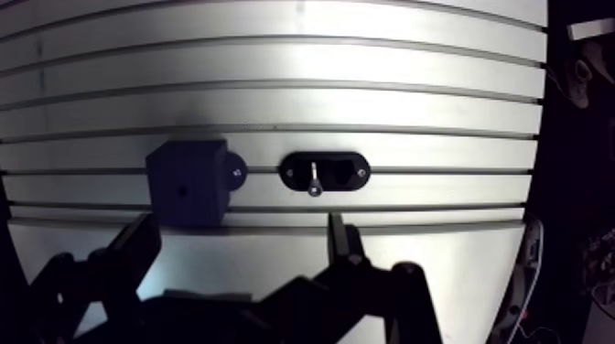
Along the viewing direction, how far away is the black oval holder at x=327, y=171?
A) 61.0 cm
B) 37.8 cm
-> B
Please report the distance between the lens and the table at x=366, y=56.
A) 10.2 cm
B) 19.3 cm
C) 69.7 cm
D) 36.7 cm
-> D
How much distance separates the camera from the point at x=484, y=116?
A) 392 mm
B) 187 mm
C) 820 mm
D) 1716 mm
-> A
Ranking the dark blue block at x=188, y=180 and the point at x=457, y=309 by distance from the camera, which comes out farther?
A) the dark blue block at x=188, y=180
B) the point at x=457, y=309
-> B
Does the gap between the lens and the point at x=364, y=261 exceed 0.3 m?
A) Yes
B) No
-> B
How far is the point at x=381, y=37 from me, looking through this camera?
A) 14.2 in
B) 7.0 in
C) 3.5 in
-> A
